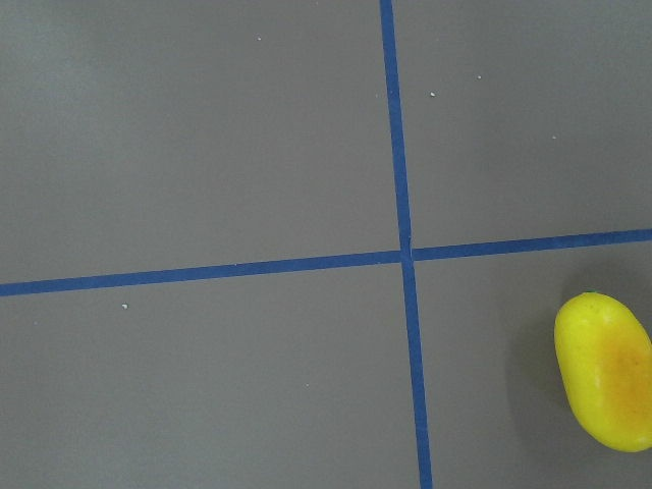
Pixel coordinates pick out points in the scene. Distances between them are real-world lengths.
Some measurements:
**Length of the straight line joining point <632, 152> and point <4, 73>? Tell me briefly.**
Around 0.502 meters.

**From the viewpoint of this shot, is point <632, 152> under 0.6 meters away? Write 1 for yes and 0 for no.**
1

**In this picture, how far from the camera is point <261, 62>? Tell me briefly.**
0.373 meters or so.

